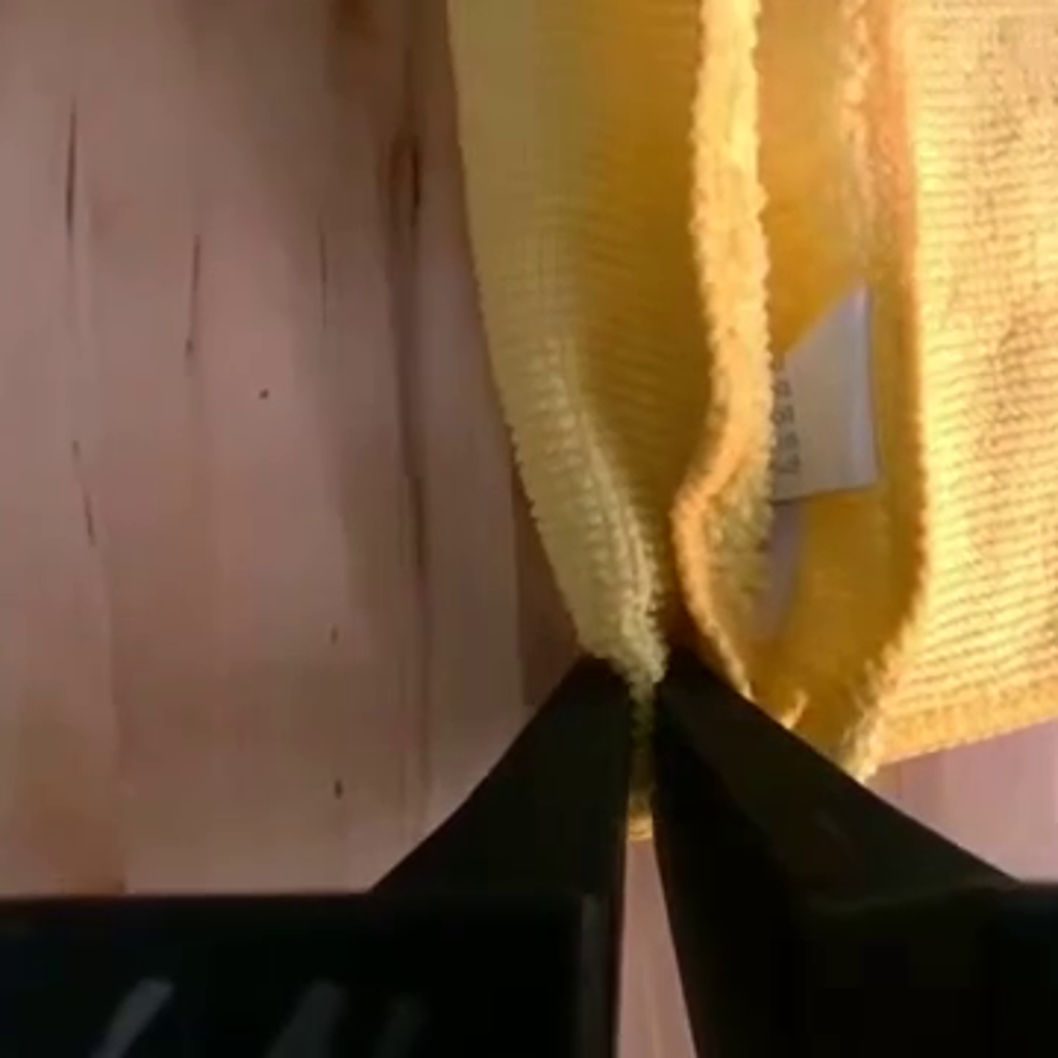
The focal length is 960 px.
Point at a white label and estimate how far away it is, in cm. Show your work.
Position in the image: (824, 459)
Edges: (825, 315), (825, 492)
Size in the image = 492 - 315 = 177 px
Actual size ≈ 2.0 cm
Distance = focal length * actual size / size in the image = 960 * 2.0 / 177 = 10.8 cm
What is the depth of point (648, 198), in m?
0.104
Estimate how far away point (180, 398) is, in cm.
9.5
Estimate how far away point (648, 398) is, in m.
0.104
